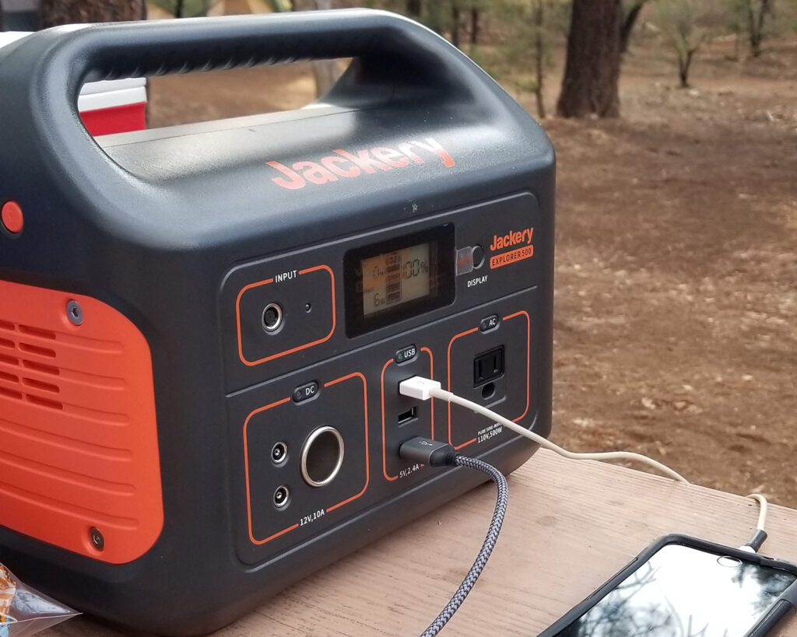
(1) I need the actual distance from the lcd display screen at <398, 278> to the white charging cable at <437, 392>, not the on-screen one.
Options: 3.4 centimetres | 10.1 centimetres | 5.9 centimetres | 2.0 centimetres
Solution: 5.9 centimetres
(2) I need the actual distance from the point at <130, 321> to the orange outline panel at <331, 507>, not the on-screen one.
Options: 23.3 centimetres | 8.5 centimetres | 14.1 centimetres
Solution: 14.1 centimetres
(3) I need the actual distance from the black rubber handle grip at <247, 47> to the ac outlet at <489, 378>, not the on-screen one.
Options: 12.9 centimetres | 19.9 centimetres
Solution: 19.9 centimetres
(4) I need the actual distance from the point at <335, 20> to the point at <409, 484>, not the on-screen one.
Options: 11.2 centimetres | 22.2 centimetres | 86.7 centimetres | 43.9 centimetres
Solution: 22.2 centimetres
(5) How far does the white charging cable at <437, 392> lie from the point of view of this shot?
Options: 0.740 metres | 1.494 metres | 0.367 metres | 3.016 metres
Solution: 0.740 metres
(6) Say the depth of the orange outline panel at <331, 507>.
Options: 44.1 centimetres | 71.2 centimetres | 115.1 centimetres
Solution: 71.2 centimetres
